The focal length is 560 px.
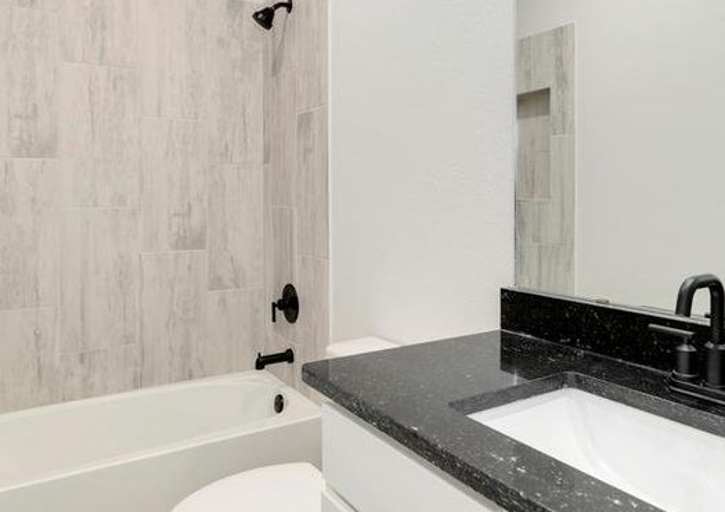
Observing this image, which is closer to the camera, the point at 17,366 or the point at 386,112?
the point at 386,112

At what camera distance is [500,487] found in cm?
63

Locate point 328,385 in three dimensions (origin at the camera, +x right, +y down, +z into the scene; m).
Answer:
(-0.06, 0.22, 1.01)

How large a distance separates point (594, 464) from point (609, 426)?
0.21 ft

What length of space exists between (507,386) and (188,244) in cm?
195

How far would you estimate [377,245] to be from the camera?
185 cm

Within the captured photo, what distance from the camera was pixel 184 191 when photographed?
2.55 meters

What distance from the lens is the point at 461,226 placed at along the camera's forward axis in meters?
1.46

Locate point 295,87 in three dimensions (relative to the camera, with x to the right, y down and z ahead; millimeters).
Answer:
(-286, -727, 2339)

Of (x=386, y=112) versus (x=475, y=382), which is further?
(x=386, y=112)

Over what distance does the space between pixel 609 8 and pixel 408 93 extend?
2.14 feet

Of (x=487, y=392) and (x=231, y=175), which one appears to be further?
(x=231, y=175)

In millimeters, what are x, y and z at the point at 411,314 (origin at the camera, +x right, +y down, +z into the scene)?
(151, 171, 1697)

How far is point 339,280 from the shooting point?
6.87 feet

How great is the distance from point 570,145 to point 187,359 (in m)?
2.04

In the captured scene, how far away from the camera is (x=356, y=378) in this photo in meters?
1.02

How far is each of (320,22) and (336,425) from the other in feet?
5.28

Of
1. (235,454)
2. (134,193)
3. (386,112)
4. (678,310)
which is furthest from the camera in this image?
(134,193)

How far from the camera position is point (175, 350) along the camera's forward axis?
2.60 metres

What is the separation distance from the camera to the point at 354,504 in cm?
98

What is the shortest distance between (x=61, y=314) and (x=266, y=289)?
34.0 inches

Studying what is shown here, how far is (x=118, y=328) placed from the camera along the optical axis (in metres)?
2.47

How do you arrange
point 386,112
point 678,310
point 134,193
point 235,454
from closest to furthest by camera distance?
point 678,310, point 386,112, point 235,454, point 134,193
